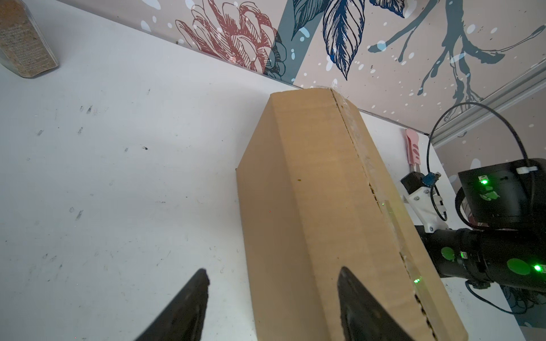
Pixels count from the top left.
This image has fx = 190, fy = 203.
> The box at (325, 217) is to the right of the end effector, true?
yes
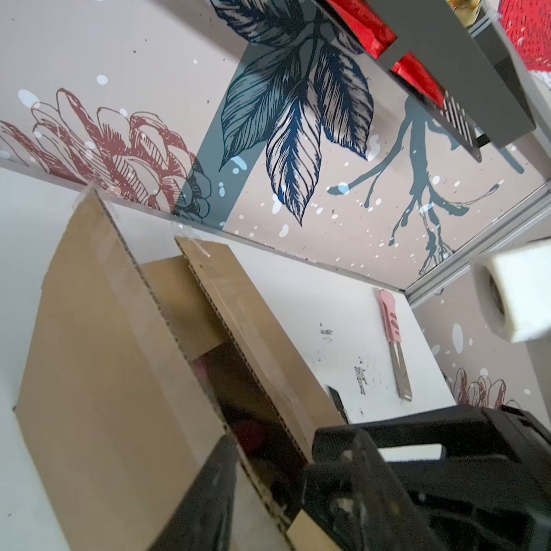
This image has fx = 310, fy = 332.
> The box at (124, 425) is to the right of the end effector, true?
no
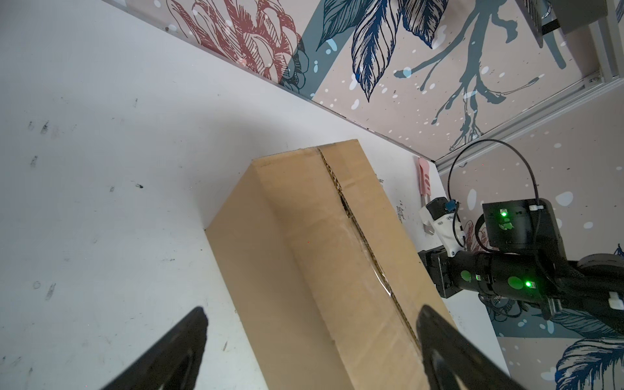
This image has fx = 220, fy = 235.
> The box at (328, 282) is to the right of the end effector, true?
yes
